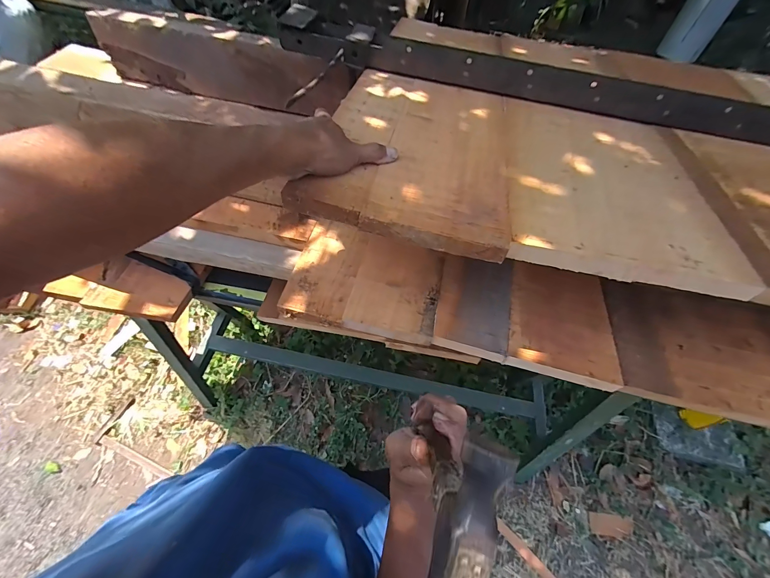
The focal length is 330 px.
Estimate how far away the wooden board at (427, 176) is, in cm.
42.6
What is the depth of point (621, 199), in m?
0.400
